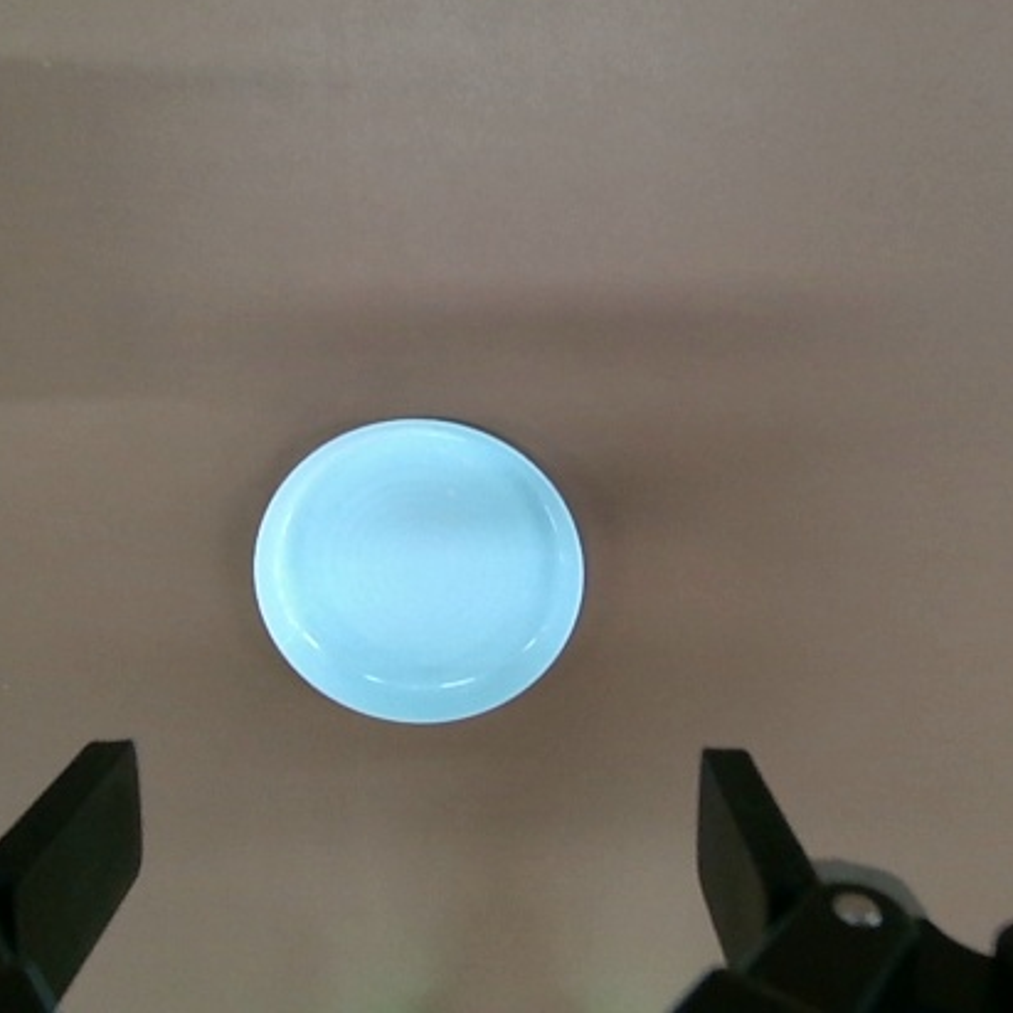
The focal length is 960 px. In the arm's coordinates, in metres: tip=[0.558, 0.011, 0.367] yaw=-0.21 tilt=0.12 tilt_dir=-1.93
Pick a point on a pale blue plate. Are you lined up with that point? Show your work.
Pale blue plate: pixel (417, 570)
Where the gripper would land: (477, 375)
Gap right in the picture ≈ -0.037 m
Gap up in the picture ≈ -0.116 m
Picture right, in the arm's axes = (cos(yaw), sin(yaw)) = (cos(-0.21), sin(-0.21)) = (0.978, -0.208)
Picture up, in the arm's axes = (-sin(yaw), cos(yaw)) = (0.208, 0.978)
Move = gap right × picture right + gap up × picture up = -0.037 × (0.978, -0.208) + (-0.116) × (0.208, 0.978) = (-0.060, -0.106) m
New position = tip + move = (0.558, 0.011) + (-0.060, -0.106) = (0.498, -0.095) m
Distance to move = √((-0.060)² + (-0.106)²) = 0.122 m
Lined up (within 0.02 m)? 0.122 ≥ 0.02, so no
